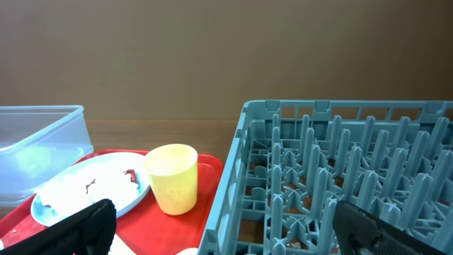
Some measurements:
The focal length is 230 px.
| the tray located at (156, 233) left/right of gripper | left |
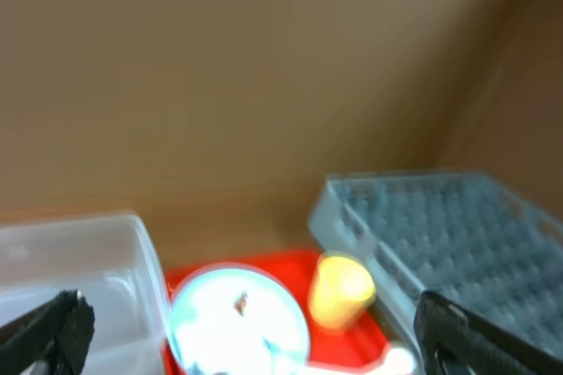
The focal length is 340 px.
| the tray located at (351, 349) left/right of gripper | right |
